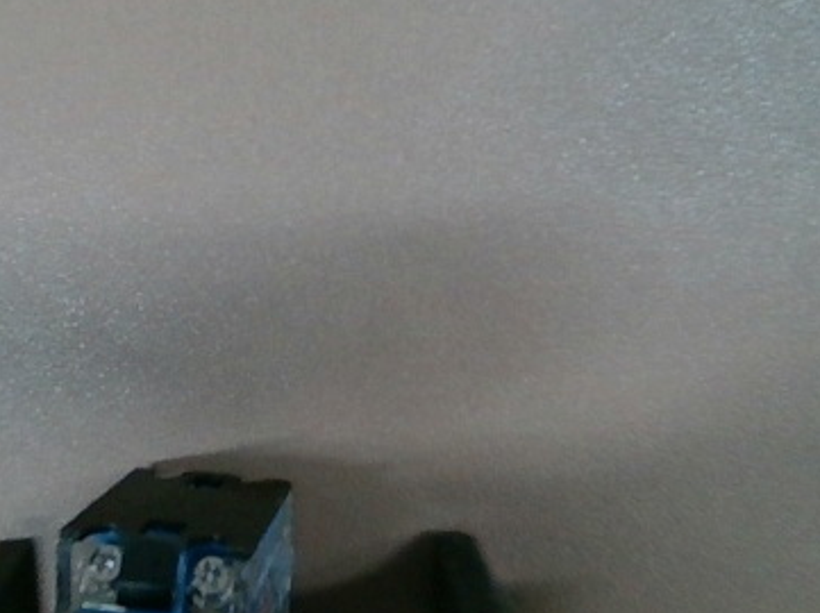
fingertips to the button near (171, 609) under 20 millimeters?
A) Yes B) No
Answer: B
